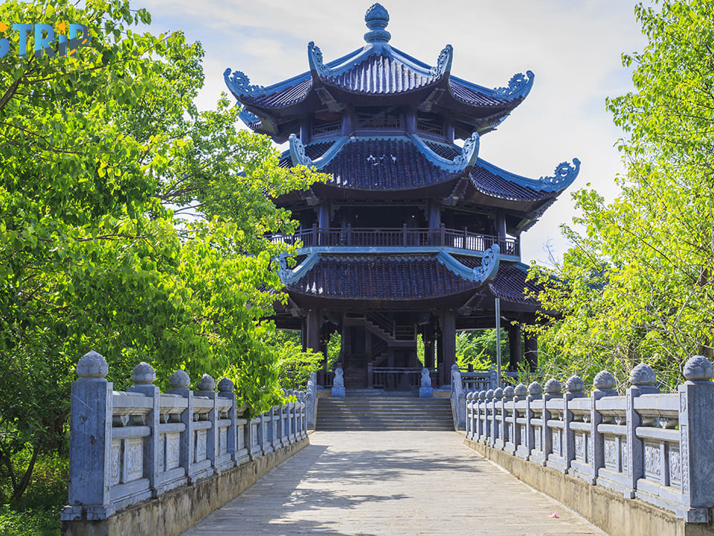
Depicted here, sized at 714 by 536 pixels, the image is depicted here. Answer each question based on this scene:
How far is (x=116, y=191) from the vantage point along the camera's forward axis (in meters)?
7.35

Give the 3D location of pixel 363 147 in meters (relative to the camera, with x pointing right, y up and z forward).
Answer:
(0.26, 5.05, 32.62)

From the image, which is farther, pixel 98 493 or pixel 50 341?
pixel 50 341

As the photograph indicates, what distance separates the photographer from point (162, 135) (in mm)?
12160

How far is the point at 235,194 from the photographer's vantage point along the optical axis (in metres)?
15.1

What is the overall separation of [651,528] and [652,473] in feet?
1.72

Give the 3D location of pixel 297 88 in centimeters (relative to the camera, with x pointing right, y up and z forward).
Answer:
(-261, 794, 3451)

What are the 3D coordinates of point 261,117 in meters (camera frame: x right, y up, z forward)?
(-4.24, 6.68, 34.64)

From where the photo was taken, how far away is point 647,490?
701 centimetres

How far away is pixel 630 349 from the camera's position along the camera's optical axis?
14.2 m

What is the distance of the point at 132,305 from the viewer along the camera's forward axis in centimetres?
805

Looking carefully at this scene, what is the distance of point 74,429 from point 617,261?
9.56 m

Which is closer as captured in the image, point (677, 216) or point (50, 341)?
point (50, 341)

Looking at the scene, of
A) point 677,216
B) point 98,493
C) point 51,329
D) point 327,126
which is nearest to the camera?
point 98,493

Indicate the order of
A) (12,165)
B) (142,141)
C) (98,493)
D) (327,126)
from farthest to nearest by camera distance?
1. (327,126)
2. (142,141)
3. (12,165)
4. (98,493)

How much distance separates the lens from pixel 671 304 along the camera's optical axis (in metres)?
11.9

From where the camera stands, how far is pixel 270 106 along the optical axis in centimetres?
3339

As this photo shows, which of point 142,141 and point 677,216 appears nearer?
point 677,216

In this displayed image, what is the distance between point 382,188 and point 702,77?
1788 centimetres

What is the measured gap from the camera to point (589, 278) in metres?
15.6

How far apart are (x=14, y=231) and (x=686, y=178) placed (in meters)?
10.2

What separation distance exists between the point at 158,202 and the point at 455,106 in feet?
86.5

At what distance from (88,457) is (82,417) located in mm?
317
